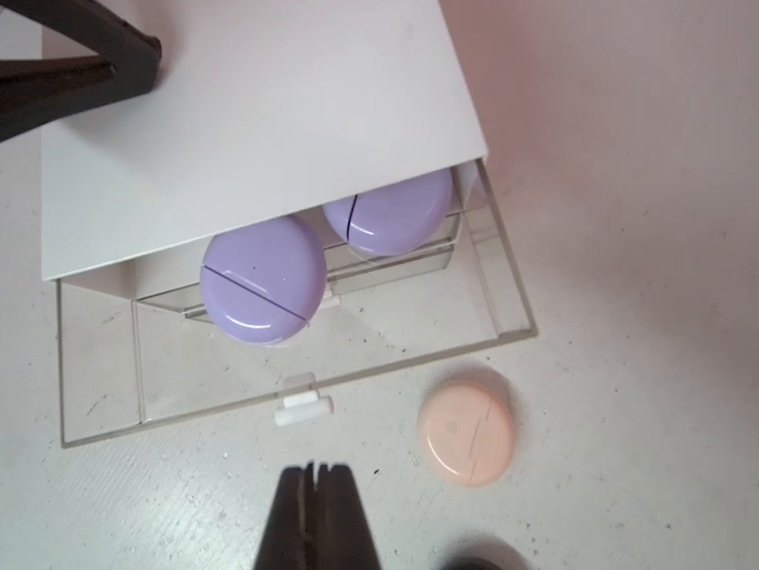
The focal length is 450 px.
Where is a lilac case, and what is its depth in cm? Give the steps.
Pixel: (264, 270)
Edges: (203, 301), (326, 266)
Size in pixels = √((326 - 203)² + (301 - 266)²) = 128 px
Actual size ≈ 4.8 cm
Depth = focal length × actual size / size in pixels = 450 × 4.8 / 128 = 16.9 cm
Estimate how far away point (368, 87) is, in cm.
15.6
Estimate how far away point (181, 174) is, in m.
0.160
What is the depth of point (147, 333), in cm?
29.9
